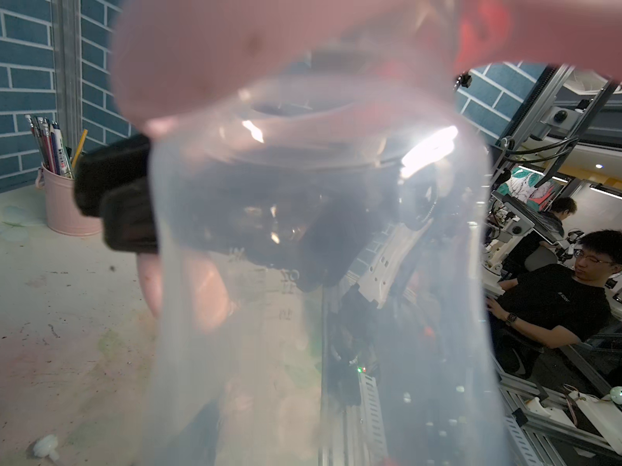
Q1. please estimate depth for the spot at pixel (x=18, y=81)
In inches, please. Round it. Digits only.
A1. 22

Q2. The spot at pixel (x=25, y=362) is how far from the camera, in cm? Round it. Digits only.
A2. 33

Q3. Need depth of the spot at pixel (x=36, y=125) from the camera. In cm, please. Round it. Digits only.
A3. 47

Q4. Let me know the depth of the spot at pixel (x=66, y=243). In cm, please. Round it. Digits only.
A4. 51

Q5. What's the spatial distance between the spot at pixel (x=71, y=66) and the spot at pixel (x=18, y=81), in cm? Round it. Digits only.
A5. 10

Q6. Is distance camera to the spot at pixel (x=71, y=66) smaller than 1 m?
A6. yes

